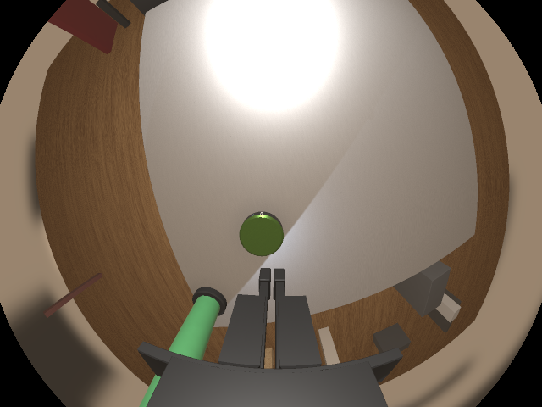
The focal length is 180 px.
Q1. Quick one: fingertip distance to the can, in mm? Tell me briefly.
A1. Distance from the fingertips to the can: 211 mm.

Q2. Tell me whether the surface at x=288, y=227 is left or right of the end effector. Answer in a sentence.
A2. In this image, the surface at x=288, y=227 sits on the gripper's right.

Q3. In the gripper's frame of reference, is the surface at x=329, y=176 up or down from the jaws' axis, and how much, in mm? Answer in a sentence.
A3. On the wrist cam picture, the surface at x=329, y=176 is away from where the fingers aim, vertically, by 69 mm up.

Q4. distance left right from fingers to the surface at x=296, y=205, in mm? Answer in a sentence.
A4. The lateral shift required before the jaws line up with the surface at x=296, y=205 is 46 mm to the right.

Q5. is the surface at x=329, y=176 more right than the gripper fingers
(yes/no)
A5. yes

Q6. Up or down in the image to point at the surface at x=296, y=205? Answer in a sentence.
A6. As shown by the wrist cam, the gripper reaches the surface at x=296, y=205 in aim by moving up.

